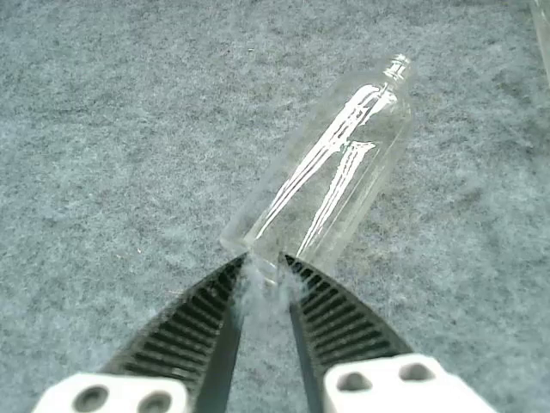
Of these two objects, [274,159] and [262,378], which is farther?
[274,159]

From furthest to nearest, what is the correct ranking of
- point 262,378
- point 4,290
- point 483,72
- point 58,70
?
1. point 58,70
2. point 483,72
3. point 4,290
4. point 262,378

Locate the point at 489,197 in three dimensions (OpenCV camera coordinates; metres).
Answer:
(0.093, -0.004, 0.169)

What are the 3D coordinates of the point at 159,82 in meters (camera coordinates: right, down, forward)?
(-0.061, -0.066, 0.207)

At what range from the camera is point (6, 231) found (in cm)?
18.3

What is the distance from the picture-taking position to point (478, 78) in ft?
0.629

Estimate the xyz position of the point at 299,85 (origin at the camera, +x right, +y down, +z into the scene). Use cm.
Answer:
(1.3, -6.1, 19.9)

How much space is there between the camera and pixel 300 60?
20.4cm

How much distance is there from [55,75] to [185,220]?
119 mm

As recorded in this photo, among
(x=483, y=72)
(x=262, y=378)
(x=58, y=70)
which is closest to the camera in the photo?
(x=262, y=378)

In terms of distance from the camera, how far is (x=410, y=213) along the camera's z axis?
6.67 inches

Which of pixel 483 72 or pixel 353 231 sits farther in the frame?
pixel 483 72

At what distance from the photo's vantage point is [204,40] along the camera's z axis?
8.45 inches

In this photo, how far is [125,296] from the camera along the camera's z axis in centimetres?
16.6

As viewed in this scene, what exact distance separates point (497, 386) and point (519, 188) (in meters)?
0.082

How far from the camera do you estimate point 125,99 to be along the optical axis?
0.672 feet

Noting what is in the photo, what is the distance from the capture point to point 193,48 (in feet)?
0.700

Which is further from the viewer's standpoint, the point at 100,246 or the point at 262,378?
the point at 100,246

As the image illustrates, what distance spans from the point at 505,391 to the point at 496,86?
5.37 inches

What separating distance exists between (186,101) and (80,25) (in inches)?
3.51

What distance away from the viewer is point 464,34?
7.95 inches

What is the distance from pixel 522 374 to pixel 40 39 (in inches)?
11.44
